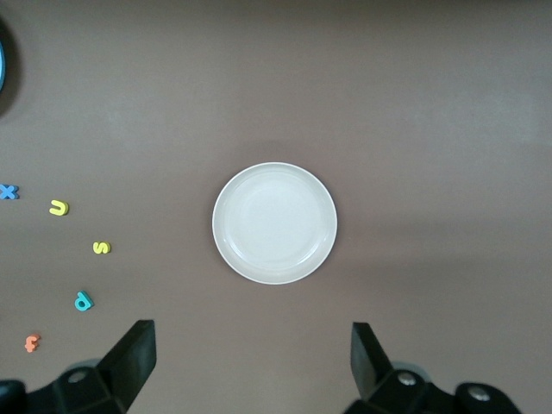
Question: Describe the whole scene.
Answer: A white round plate lies empty near the middle of a plain greyish-brown surface. Small letter-shaped pieces in blue, yellow and orange are scattered on the left, and part of a blue-edged object shows at the upper left edge. Two black gripper parts reach in from the bottom.

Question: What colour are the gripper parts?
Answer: Black

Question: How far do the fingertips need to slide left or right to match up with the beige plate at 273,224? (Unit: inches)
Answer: 0.3 inches right.

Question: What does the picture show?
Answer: A round plate sits on a plain greyish-brown surface, with a few small colourful letter-shaped pieces to its left and black gripper parts at the bottom edge.

